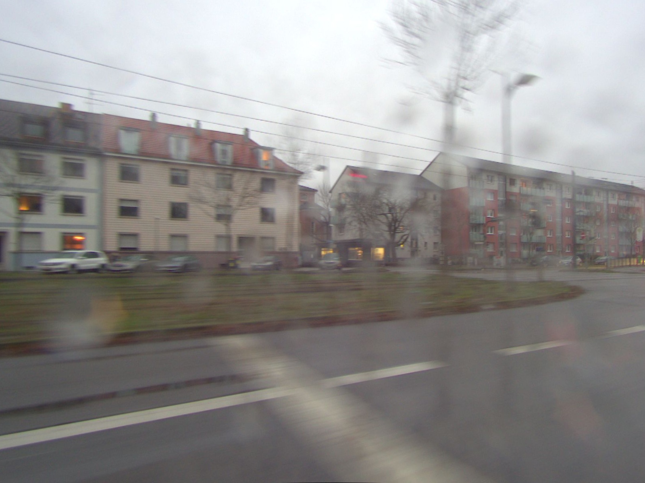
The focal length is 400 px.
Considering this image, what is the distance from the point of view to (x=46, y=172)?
1308 inches

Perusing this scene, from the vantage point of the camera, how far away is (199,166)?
128 ft

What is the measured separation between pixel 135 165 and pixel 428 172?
1854 inches

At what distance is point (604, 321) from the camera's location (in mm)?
7964

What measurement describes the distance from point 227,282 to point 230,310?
7.72 m

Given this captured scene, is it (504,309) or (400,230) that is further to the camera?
(400,230)

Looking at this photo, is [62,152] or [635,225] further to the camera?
[635,225]

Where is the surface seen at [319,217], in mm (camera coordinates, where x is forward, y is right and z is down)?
(78384, -576, -4433)

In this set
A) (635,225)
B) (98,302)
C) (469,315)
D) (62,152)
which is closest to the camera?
(98,302)

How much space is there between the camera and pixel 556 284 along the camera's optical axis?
44.7ft

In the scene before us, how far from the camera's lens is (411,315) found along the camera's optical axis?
8.43 metres

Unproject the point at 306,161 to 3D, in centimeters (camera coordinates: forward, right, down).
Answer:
(2029, -83, -393)

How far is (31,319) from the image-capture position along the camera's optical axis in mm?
6610

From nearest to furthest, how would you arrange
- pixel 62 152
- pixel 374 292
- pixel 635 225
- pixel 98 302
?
pixel 98 302, pixel 374 292, pixel 62 152, pixel 635 225

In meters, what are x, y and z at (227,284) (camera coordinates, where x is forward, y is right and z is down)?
(13.99, -3.31, 1.45)

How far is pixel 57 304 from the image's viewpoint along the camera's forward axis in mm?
8452

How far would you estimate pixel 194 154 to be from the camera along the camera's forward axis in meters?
39.0

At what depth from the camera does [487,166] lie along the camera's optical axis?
2440 inches

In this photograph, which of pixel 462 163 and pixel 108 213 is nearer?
pixel 108 213

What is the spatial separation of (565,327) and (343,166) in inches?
2260

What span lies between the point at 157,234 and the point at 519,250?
56383 millimetres

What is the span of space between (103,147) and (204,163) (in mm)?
8565

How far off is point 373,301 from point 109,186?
33.4 m
